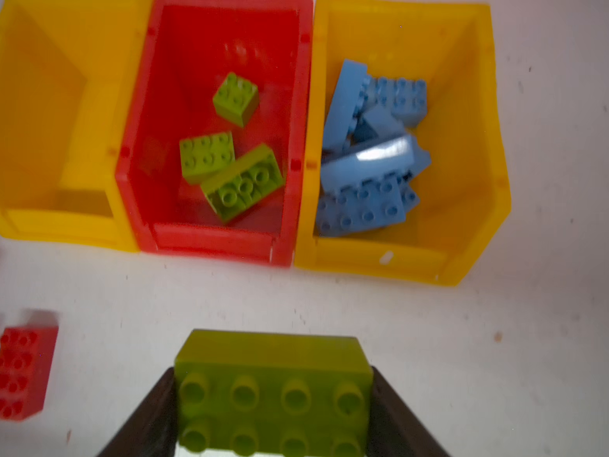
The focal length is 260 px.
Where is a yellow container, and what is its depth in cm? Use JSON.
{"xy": [464, 121], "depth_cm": 19.0}
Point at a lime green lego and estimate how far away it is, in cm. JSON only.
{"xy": [272, 389], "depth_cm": 7.7}
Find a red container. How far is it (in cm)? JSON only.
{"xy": [212, 243], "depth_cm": 19.8}
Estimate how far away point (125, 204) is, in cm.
18.3
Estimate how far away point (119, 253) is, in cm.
24.2
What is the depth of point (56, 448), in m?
0.214
